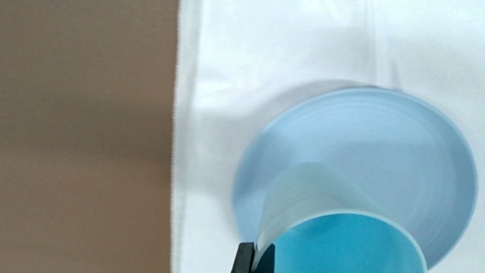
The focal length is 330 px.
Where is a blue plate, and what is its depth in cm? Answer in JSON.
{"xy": [388, 139], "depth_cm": 26.4}
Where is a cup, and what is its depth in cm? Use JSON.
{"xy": [331, 235], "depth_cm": 23.5}
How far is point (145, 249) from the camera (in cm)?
31.5
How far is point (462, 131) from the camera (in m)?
0.265
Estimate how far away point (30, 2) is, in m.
0.235
